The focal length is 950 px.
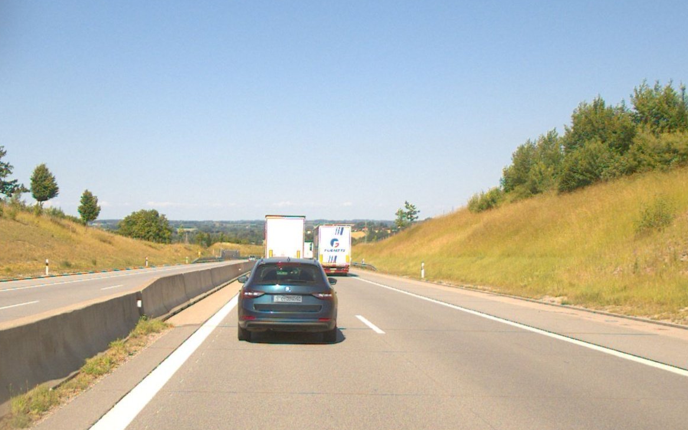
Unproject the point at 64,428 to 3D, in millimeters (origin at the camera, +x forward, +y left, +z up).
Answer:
(8135, 2436, -1773)

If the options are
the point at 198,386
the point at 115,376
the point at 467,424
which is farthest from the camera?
the point at 115,376

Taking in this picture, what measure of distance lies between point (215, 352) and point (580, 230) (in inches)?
1422

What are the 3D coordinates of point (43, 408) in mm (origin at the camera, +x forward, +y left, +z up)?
(8890, 2861, -1756)

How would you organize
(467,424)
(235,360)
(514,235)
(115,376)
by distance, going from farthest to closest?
1. (514,235)
2. (235,360)
3. (115,376)
4. (467,424)

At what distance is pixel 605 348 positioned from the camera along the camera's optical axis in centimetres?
1691

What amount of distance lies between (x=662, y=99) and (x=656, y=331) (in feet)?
150

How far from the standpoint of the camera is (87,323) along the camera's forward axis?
13579 millimetres

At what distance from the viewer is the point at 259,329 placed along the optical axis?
15.1 m

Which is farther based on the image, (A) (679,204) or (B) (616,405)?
(A) (679,204)

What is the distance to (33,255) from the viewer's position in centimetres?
7803

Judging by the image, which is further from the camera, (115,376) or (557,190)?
(557,190)

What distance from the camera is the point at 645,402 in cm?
1054

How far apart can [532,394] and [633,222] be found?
105 feet

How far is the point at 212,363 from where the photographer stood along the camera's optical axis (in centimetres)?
1335

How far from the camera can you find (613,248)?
41.5 metres

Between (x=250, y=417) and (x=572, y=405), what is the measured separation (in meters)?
3.51

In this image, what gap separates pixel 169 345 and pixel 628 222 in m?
31.6

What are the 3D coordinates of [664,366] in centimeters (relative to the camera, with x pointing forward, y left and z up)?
(1422, -473, -214)

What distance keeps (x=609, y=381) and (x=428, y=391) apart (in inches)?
109

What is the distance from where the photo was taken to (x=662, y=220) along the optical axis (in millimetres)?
39716

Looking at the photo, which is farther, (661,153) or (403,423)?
(661,153)

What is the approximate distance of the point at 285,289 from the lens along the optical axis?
49.5 ft
